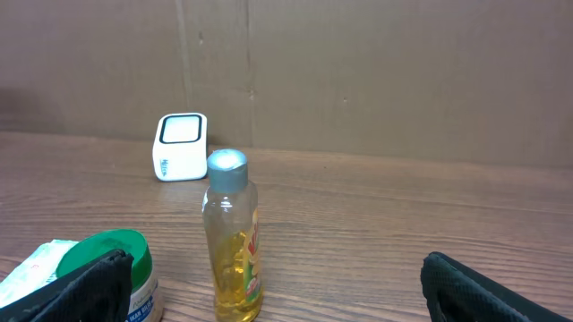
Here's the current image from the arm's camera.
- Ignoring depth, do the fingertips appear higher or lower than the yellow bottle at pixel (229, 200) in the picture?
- lower
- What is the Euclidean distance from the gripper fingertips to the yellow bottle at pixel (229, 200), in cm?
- 13.7 cm
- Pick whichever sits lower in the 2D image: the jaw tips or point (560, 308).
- point (560, 308)
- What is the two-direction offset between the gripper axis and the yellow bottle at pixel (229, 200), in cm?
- left by 4.3 cm / down by 5.1 cm
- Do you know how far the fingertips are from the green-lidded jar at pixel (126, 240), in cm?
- 21.2 cm
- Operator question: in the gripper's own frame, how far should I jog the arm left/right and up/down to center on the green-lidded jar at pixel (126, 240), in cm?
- left by 13.9 cm / down by 9.8 cm
